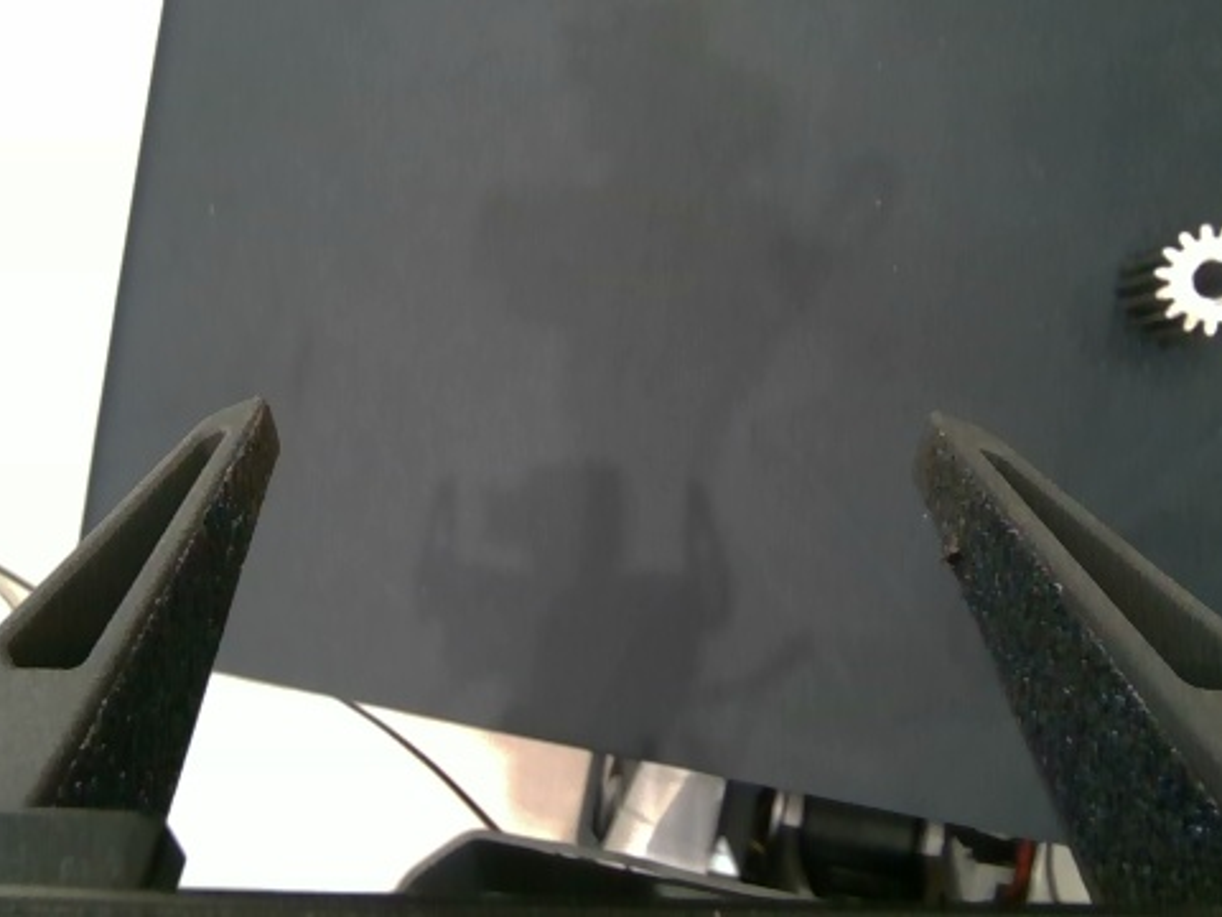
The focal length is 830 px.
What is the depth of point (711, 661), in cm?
35.6
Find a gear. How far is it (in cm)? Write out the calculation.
Position in the image: (1192, 289)
Edges: (1191, 333), (1201, 227)
Size in pixels = sqrt((1201 - 1191)**2 + (333 - 227)**2) = 106 px
Real size ~ 4.1 cm
Distance = focal length * real size / size in pixels = 830 * 4.1 / 106 = 32.1 cm
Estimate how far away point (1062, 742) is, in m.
0.090
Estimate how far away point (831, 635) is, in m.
0.352
